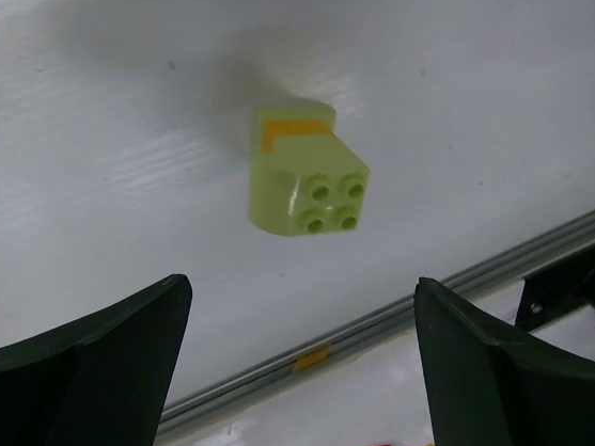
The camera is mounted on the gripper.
1. What is the distance between the point at <175, 54> and the metal rail at pixel <397, 316>, measured point to point? Round it.
approx. 29 cm
2. What is the distance between the point at <331, 81> and the point at <512, 142>, measured point to point? Round it.
approx. 16 cm
3. What is the distance between the point at <490, 155> and the point at <386, 15>, measured point to point? Round it.
approx. 14 cm
4. What is the distance between the point at <76, 255> and the point at <218, 82>, measured point to point? Round it.
approx. 13 cm
5. What distance is the metal rail at pixel <397, 316> from the camera at? Round it.
approx. 38 cm
6. Which object, the point at <490, 155> or the point at <331, 81>, has more distance to the camera?
the point at <490, 155>
7. camera to the point at <218, 82> distance pls
Round it.
approx. 21 cm
8. What's the camera depth reading for the point at <512, 142>? Round it.
approx. 31 cm
